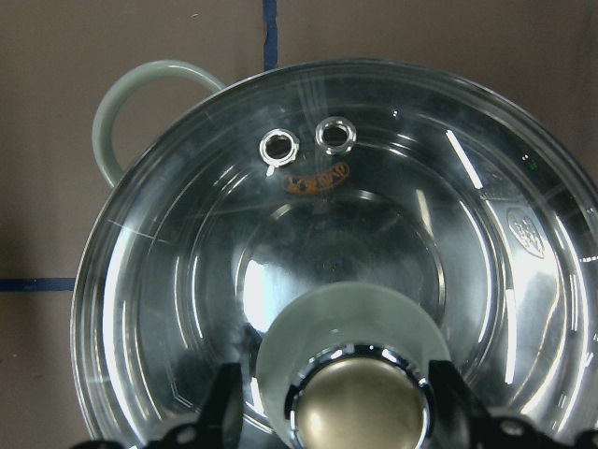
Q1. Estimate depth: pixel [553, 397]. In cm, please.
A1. 19.7 cm

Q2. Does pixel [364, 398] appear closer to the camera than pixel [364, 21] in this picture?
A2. yes

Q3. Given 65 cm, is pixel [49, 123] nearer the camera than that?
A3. yes

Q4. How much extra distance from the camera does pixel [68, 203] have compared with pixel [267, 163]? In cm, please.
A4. 11.9 cm

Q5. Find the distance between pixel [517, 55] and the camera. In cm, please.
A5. 30.0 cm

